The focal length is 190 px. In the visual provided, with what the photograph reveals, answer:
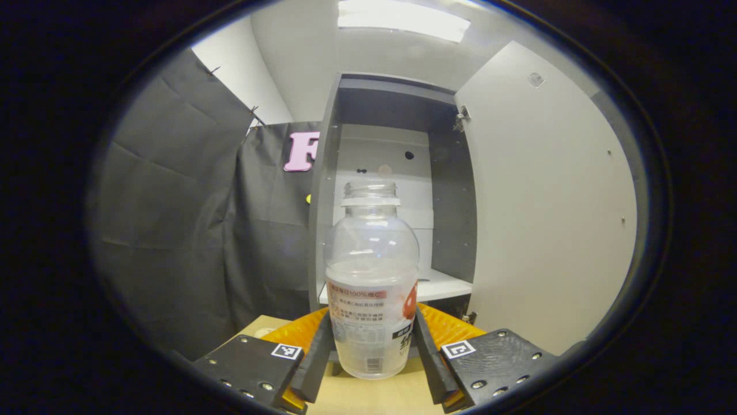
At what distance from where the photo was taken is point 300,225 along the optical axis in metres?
0.91

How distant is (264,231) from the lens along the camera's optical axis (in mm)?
860

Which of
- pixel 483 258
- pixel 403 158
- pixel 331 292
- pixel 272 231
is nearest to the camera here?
pixel 331 292

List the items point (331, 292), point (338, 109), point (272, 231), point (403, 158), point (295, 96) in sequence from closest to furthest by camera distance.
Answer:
point (331, 292)
point (338, 109)
point (403, 158)
point (272, 231)
point (295, 96)

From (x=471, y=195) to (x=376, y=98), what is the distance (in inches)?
16.45

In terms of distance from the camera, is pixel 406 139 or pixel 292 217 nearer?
pixel 406 139

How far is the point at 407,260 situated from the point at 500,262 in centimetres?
31.4

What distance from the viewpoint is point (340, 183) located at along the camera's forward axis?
0.64 metres

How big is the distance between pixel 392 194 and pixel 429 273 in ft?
1.74

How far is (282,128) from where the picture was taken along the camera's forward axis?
3.658 ft

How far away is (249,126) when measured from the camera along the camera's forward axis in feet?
3.36

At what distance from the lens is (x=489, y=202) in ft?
1.10

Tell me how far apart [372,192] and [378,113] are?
60.1 cm

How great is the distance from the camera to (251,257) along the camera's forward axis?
802 millimetres

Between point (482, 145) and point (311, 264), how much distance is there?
0.47 meters

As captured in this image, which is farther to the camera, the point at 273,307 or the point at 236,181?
the point at 236,181

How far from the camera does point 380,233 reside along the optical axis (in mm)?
97

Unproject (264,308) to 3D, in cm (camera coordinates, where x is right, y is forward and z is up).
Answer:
(-56.0, 75.0, -60.8)

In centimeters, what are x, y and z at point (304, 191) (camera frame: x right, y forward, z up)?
(-35.3, 99.2, 11.8)

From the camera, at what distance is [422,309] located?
11.6 centimetres

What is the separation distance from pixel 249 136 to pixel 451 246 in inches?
54.83

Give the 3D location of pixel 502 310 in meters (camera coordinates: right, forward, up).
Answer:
(0.262, 0.232, -0.221)

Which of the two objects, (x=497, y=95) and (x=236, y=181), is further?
(x=236, y=181)
